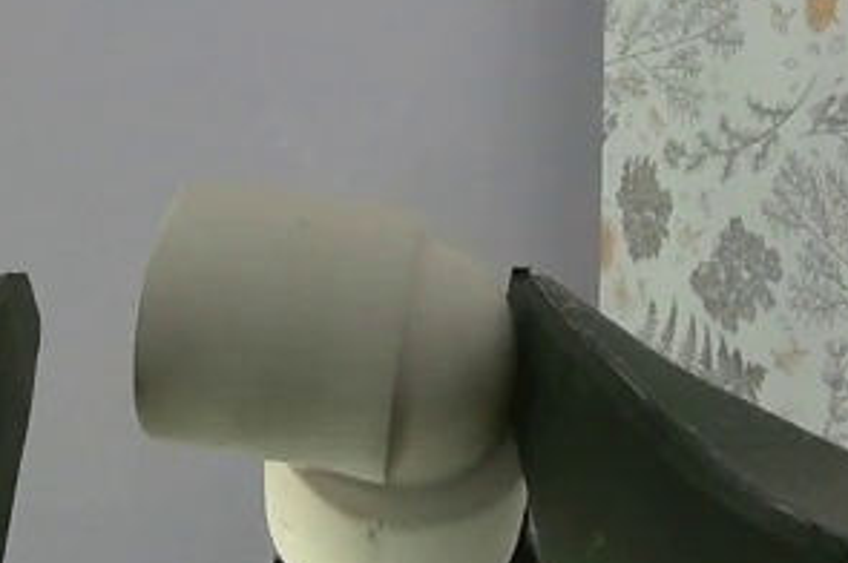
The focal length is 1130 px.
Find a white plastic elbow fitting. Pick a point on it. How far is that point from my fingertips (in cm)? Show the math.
Where the fingertips would meet: at (266, 306), depth ~ 14.9 cm
White plastic elbow fitting: at (317, 340), depth ~ 13.0 cm
Ahead = object depth - fingertip depth = 13.0 - 14.9 = -1.9 cm
Right of the fingertips ~ 0.6 cm
Down from the fingertips ~ 0.2 cm
Total distance = sqrt(ahead**2 + right**2 + down**2) = sqrt((-1.9)**2 + 0.6**2 + 0.2**2) = 2.0 cm
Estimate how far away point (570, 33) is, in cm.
75.9
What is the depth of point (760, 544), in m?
0.07
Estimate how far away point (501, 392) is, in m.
0.14
